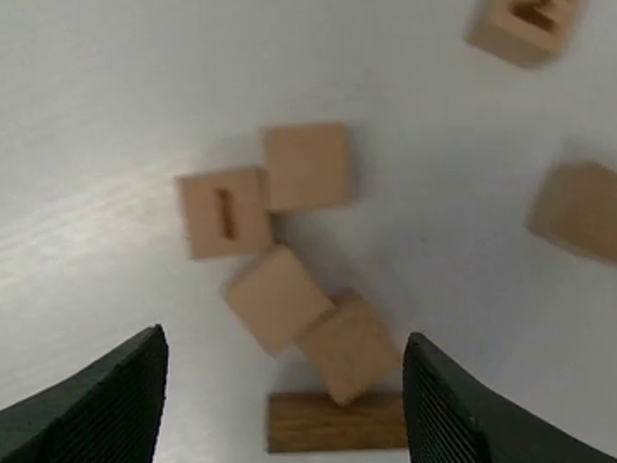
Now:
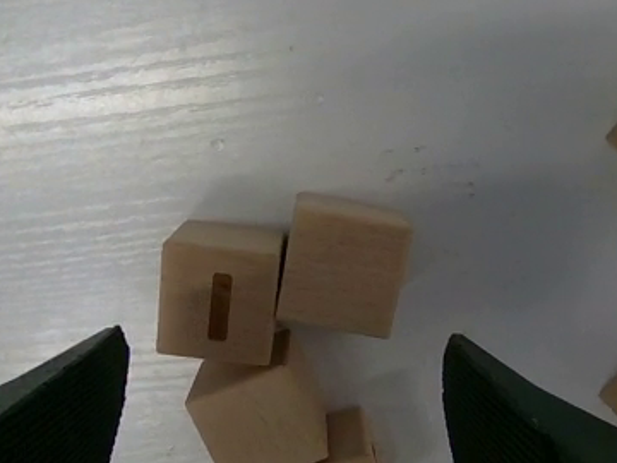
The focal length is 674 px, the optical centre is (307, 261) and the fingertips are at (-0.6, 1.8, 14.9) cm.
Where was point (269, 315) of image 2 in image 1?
[261, 210]
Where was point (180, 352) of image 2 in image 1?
[207, 255]
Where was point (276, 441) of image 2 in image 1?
[293, 306]
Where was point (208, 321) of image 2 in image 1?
[220, 225]
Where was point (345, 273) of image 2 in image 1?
[307, 167]
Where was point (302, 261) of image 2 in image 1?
[276, 169]
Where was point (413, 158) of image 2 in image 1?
[335, 91]
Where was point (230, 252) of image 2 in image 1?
[222, 174]
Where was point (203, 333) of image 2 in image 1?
[219, 235]
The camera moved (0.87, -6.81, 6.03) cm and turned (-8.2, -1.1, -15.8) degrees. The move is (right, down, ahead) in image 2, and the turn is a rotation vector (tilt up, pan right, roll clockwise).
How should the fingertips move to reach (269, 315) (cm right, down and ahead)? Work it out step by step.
Same point in image 1: (261, 210)
Lens distortion: small
With the camera's turn undone = (261, 210) rotated by (8.2, 1.1, 15.8) degrees = (302, 103)
Disparity in y = 103 - 315 = -212 px
Pixels from centre = 103 - 261 = -158 px
Depth = (focal length * move down - pixels from centre * move ahead) / disparity = (674 * (-6.81) - (-158) * 6.03) / (-212) = (-4589.94 - (-952.74)) / (-212) = -3637.2 / (-212) = 17.2 cm
Right of the camera = (x - centre x) * depth / focal length = (269 - 307) * 17.2 / 674 = -1.0 cm
Down from the camera = (y - centre y) * depth / focal length = (315 - 261) * 17.2 / 674 = 1.4 cm
From the fingertips = (right, down, depth) - fingertips = (-1.0, 1.4, 17.2) - (-0.6, 1.8, 14.9) = (-0.4, -0.4, 2.3) cm
If I closed now, would that point be between the fingertips? no
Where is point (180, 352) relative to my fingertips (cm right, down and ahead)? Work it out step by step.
Same point in image 1: (207, 255)
Lens distortion: small
With the camera's turn undone = (207, 255) rotated by (8.2, 1.1, 15.8) degrees = (238, 133)
Disparity in y = 133 - 352 = -219 px
Pixels from centre = 133 - 261 = -128 px
Depth = (focal length * move down - pixels from centre * move ahead) / disparity = (674 * (-6.81) - (-128) * 6.03) / (-219) = (-4589.94 - (-771.84)) / (-219) = -3818.1 / (-219) = 17.4 cm
Right of the camera = (x - centre x) * depth / focal length = (180 - 307) * 17.4 / 674 = -3.3 cm
Down from the camera = (y - centre y) * depth / focal length = (352 - 261) * 17.4 / 674 = 2.3 cm
From the fingertips = (right, down, depth) - fingertips = (-3.3, 2.3, 17.4) - (-0.6, 1.8, 14.9) = (-2.7, 0.5, 2.5) cm
If I closed now, would that point be between the fingertips? no
